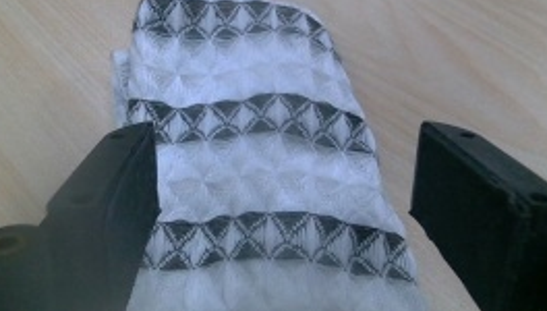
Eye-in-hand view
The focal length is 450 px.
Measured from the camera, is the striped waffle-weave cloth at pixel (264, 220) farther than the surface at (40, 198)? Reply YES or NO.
NO
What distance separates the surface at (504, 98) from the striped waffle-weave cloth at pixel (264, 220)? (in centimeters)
About 10.6 cm apart.
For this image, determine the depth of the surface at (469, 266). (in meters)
About 0.081 m.
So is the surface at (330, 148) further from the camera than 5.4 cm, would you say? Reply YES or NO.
YES
